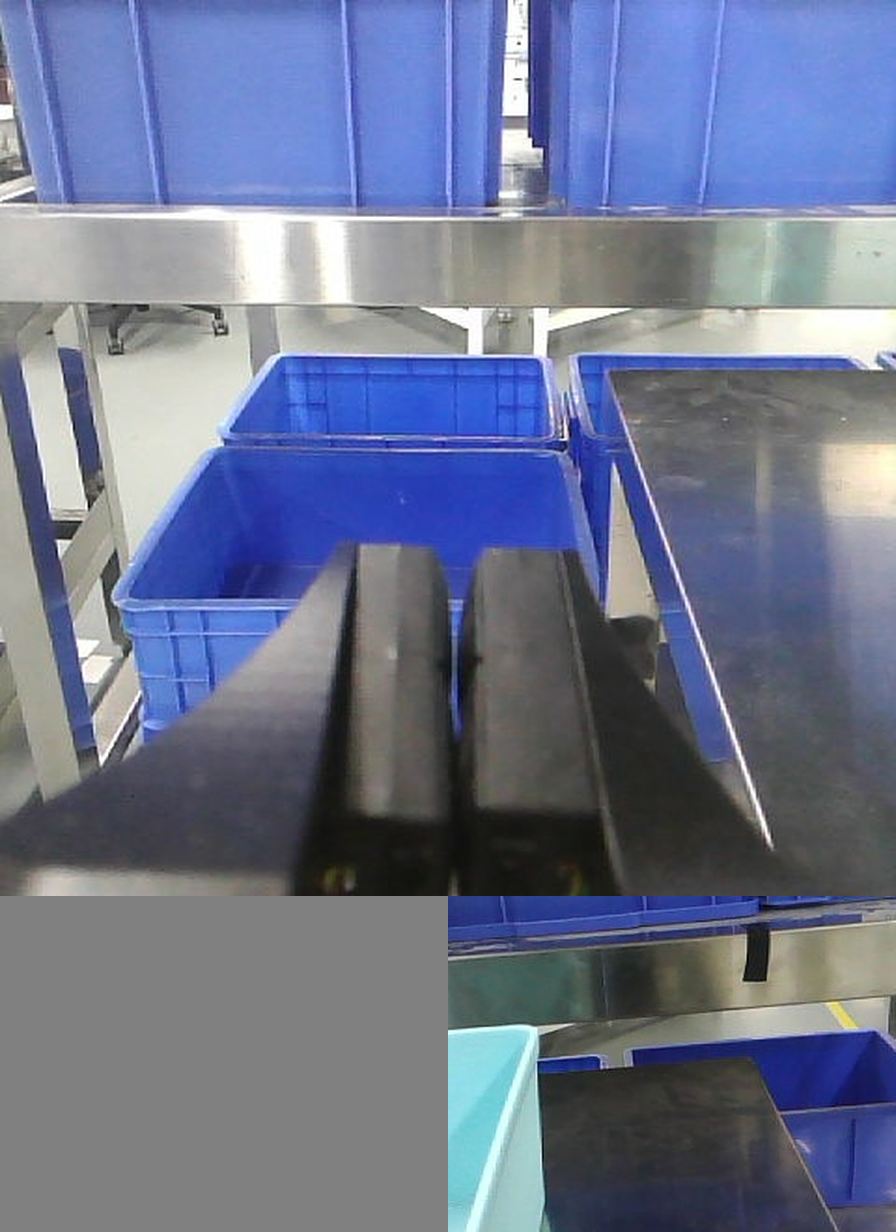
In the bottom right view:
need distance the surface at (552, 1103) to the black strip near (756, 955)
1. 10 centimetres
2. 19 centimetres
2. 19 centimetres
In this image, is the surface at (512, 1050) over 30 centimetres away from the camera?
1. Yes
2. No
1. Yes
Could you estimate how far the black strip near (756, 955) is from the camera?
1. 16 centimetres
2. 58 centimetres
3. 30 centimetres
2. 58 centimetres
